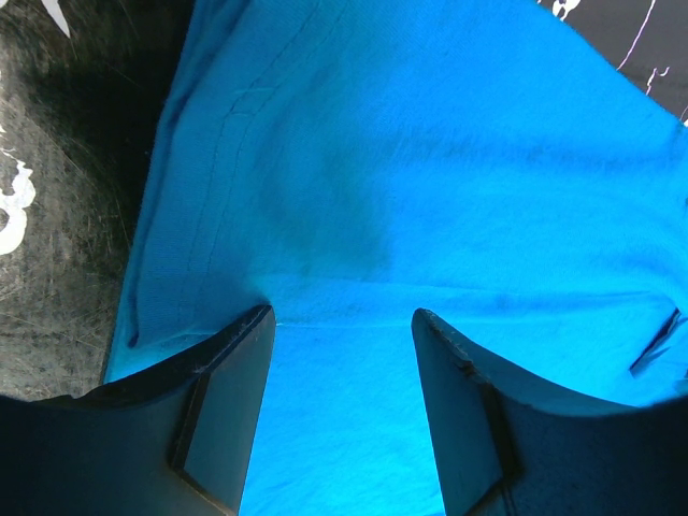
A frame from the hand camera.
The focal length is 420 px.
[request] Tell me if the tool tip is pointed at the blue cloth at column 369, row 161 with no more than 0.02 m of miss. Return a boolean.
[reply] False
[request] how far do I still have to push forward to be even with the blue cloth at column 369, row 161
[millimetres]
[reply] 33
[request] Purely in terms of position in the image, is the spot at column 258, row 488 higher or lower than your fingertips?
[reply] Lower
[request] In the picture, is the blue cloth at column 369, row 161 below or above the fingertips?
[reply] Above
